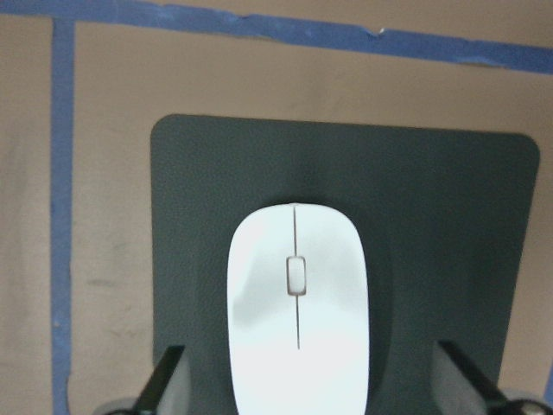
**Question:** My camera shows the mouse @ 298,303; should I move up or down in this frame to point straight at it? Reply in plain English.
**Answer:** In my own camera frame, to point at the mouse @ 298,303 I have to go up.

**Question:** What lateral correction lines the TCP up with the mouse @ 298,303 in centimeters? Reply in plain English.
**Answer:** Seen from the wrist camera, the mouse @ 298,303 is offset from the fingertips by 0.4 centimetres to the left.

